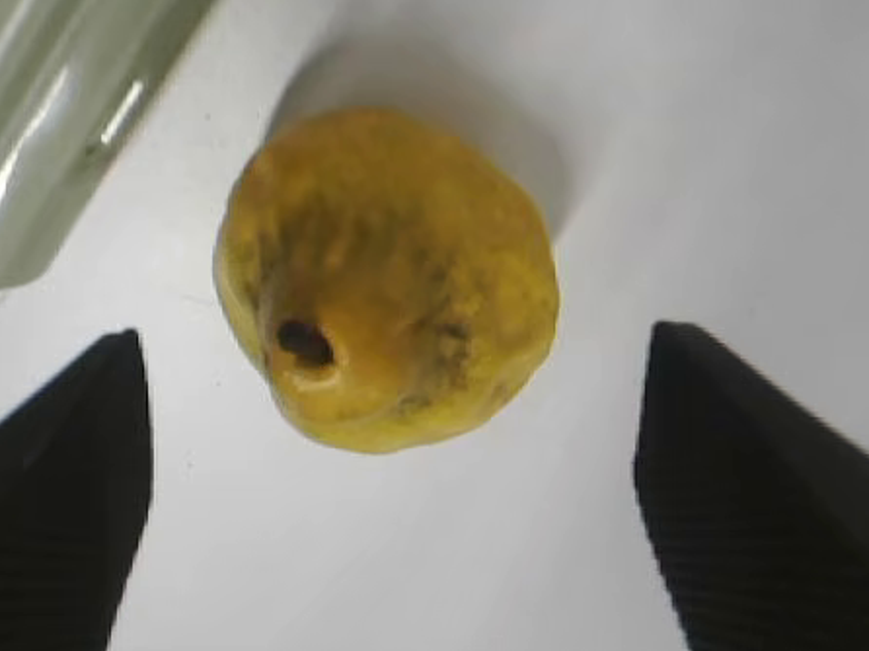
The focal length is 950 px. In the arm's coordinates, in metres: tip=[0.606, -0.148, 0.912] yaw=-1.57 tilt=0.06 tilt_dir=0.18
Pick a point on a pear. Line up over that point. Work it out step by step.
Pear: at (388, 277)
Where the gripper would land: (390, 203)
Offset right in the picture ≈ 0.000 m
Offset up in the picture ≈ -0.009 m
Picture right, in the arm's axes = (cos(yaw), sin(yaw)) = (cos(-1.57), sin(-1.57)) = (0.001, -1.000)
Picture up, in the arm's axes = (-sin(yaw), cos(yaw)) = (1.000, 0.001)
Move = offset right × picture right + offset up × picture up = 0.000 × (0.001, -1.000) + (-0.009) × (1.000, 0.001) = (-0.009, 0.000) m
Target = tip + move = (0.606, -0.148) + (-0.009, 0.000) = (0.597, -0.148) m
Length of the move = √((-0.009)² + 0.000²) = 0.009 m
Lined up already (within 0.02 m)? 0.009 < 0.02, so yes
